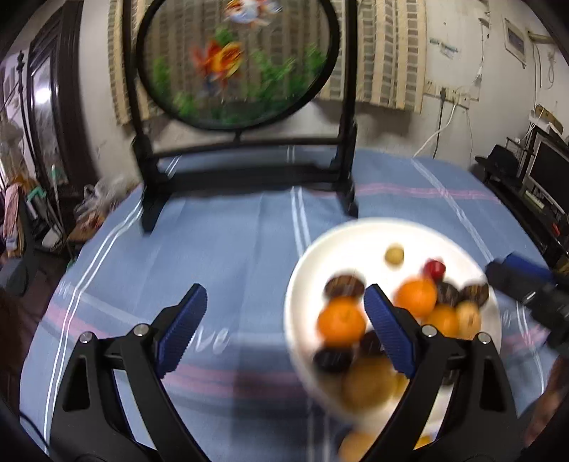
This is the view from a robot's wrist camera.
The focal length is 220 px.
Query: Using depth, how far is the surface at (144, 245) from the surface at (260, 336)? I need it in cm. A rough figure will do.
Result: The straight-line distance between the surface at (144, 245) and the surface at (260, 336) is 23 cm.
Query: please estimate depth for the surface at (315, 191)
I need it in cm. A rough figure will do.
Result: The scene depth at the surface at (315, 191) is 37 cm.
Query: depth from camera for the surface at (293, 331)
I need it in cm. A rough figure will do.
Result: The surface at (293, 331) appears at a camera distance of 16 cm.
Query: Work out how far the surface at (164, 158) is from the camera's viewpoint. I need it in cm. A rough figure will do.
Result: The surface at (164, 158) appears at a camera distance of 32 cm.
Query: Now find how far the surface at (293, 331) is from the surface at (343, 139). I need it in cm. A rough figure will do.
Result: A straight line from the surface at (343, 139) to the surface at (293, 331) would be 28 cm long.
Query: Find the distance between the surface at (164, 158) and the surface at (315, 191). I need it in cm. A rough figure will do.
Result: From the surface at (164, 158) to the surface at (315, 191) it is 27 cm.
